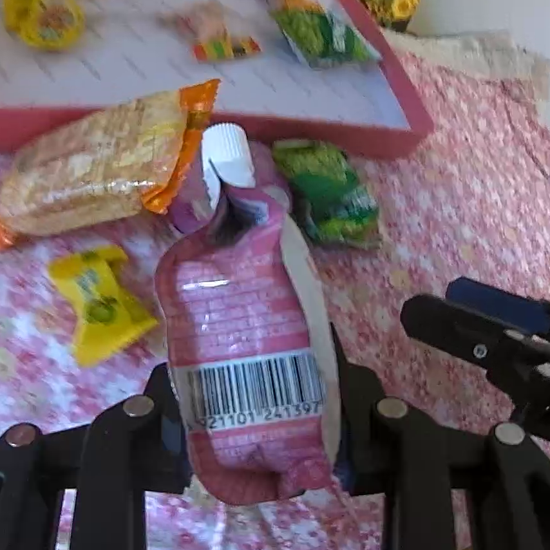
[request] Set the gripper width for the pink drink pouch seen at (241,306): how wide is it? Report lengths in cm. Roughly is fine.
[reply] 3cm
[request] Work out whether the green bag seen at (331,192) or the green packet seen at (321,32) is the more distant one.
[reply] the green packet
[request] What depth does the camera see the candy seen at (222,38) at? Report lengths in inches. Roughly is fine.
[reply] 9in
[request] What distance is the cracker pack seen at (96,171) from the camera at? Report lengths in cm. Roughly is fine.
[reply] 11cm
